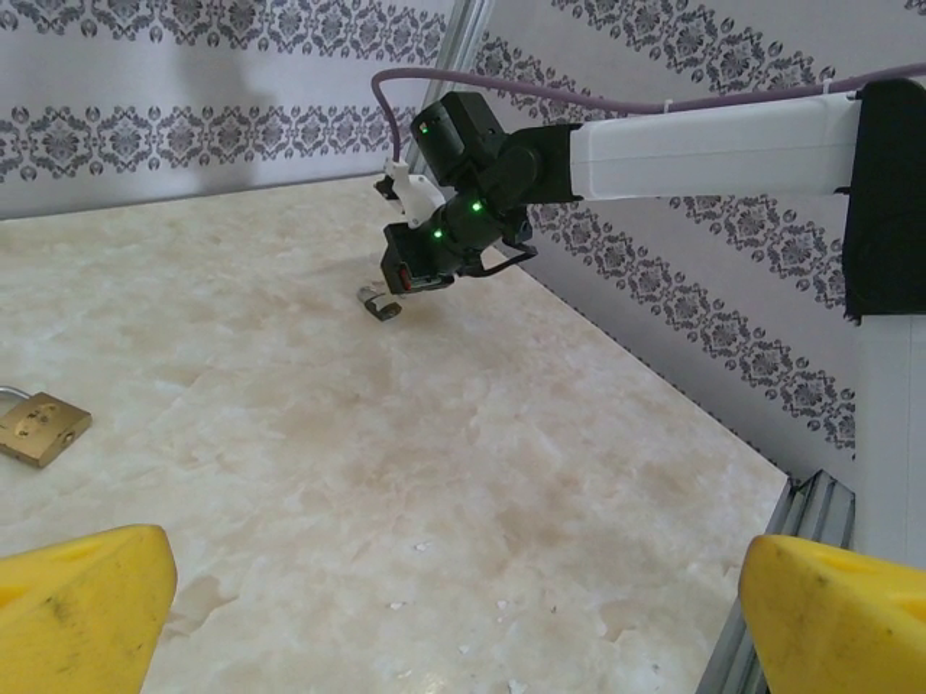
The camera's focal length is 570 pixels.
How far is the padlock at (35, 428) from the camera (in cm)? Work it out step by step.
Real span: about 4.9 cm
Opposite edges: (22, 460), (49, 396)
Span in pixels = sqrt((49 - 22)^2 + (460 - 396)^2) = 69 px
Distance = focal length * real span / span in pixels = 570 * 4.9 / 69 = 40.5 cm
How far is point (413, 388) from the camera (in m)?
0.561
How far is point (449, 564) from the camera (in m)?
0.432
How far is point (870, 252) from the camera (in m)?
0.314
